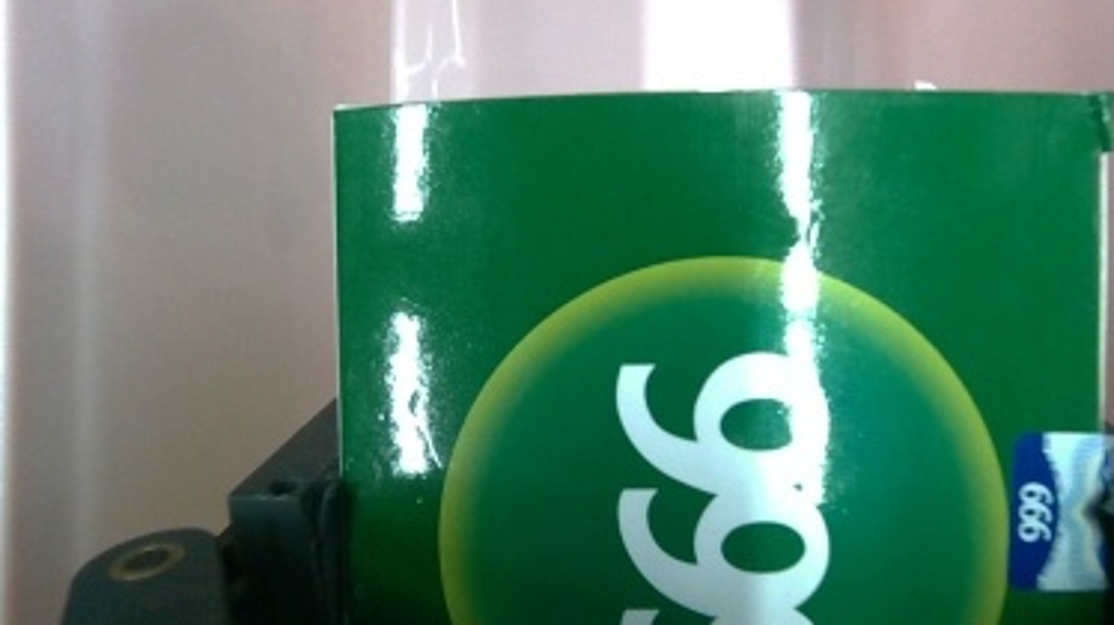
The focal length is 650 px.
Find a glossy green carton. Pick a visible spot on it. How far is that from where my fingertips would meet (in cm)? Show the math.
Where the fingertips would meet: at (681, 394), depth ≈ 11.2 cm
Glossy green carton: at (722, 311), depth ≈ 6.5 cm
Forward = object depth - fingertip depth = 6.5 - 11.2 = -4.7 cm
Right of the fingertips ≈ 0.0 cm
Down from the fingertips ≈ -1.1 cm
Straight-line distance = √(forward² + right² + down²) = √((-4.7)² + 0.0² + (-1.1)²) = 4.8 cm
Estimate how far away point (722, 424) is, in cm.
6.5
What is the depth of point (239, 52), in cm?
19.2
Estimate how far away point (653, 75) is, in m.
0.199
